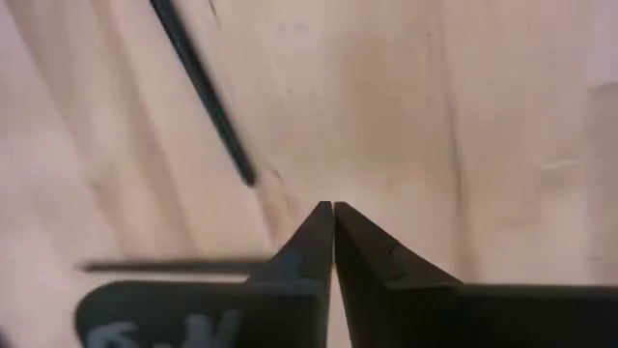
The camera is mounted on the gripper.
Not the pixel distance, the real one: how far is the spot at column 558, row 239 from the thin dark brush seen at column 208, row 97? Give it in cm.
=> About 16.4cm.
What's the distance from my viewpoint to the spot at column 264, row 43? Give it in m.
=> About 0.130m.
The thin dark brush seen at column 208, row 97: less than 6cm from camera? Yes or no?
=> No.
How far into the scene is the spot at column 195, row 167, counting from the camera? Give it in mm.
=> About 155mm.
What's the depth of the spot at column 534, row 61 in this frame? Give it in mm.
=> About 114mm.
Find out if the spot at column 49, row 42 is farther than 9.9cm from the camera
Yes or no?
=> Yes.
